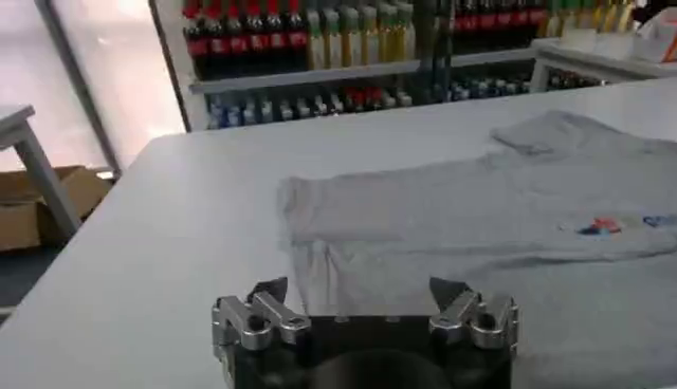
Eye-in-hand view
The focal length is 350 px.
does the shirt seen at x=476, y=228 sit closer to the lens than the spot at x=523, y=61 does Yep
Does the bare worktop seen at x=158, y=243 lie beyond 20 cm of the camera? Yep
